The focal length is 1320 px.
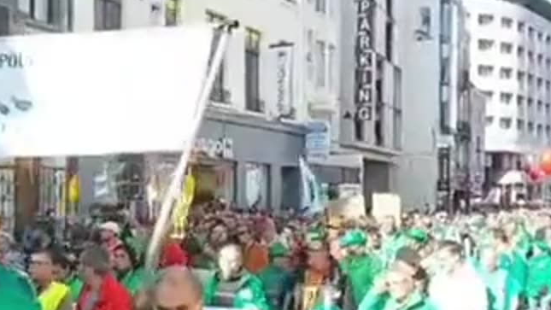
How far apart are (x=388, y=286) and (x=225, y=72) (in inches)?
949

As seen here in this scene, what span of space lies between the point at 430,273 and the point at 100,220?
9.01m

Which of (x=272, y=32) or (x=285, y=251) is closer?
(x=285, y=251)

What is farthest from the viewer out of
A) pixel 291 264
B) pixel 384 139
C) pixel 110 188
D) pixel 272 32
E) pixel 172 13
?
pixel 384 139

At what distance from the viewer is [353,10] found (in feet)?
159

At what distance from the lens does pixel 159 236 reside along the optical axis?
8.15 meters

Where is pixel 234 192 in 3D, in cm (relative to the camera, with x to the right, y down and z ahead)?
(-108, 99, 3451)

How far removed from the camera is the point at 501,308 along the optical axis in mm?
14315

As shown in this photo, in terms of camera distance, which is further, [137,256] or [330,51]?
[330,51]

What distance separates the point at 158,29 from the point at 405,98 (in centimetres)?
6104

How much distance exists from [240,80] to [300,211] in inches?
155

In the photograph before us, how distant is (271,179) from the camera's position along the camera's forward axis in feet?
122

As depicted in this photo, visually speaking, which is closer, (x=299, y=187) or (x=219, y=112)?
(x=219, y=112)

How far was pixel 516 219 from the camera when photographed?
83.2ft

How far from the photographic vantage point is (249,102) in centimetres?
3553

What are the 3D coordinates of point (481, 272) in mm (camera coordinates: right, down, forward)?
(2239, 1282, 14291)

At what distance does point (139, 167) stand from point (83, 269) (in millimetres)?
15190

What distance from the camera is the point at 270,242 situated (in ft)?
49.7

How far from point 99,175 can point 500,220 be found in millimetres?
7407

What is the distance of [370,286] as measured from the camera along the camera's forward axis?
469 inches

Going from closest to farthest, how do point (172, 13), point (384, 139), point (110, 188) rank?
1. point (110, 188)
2. point (172, 13)
3. point (384, 139)

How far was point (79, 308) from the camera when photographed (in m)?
8.35

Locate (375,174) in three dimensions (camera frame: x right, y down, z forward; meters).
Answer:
(4.18, 0.82, 55.01)
